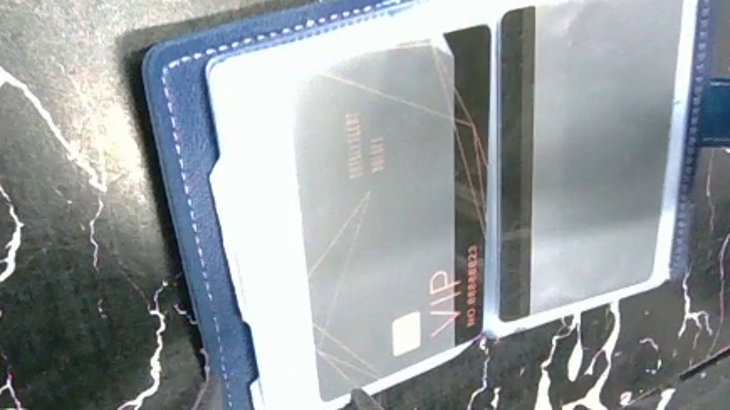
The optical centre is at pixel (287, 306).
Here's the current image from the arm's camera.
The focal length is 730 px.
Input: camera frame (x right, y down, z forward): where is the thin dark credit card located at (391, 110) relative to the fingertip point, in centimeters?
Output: (2.6, -6.2, 1.5)
